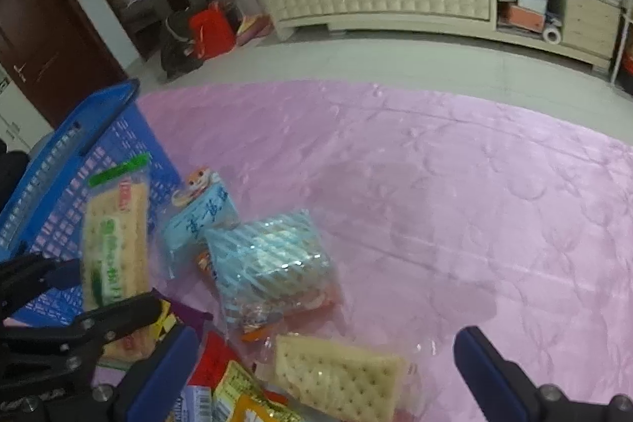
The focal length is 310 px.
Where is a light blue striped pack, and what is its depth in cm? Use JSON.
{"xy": [269, 269], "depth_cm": 19.2}
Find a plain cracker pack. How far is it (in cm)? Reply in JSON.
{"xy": [338, 379], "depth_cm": 17.3}
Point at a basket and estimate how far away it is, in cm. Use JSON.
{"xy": [73, 178], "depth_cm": 18.1}
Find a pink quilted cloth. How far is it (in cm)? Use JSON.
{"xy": [499, 208], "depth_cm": 22.2}
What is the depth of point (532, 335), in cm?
17.1
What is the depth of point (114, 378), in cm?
22.6
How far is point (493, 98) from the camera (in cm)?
84.4
